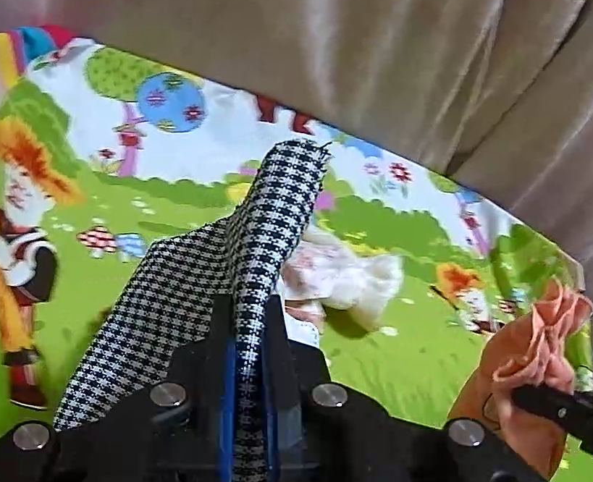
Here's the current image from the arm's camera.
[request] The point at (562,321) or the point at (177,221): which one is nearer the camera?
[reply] Should be the point at (562,321).
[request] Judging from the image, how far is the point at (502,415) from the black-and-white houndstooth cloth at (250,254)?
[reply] That's roughly 22.2 cm.
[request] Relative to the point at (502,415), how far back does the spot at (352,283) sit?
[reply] I'd say 18.6 cm.
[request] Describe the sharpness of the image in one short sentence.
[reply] The image is slightly soft, with fine details a little blurred.
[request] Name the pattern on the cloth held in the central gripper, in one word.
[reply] Houndstooth
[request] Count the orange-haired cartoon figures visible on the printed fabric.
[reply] Two
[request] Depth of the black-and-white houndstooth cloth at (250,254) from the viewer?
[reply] Approximately 11.5 cm.
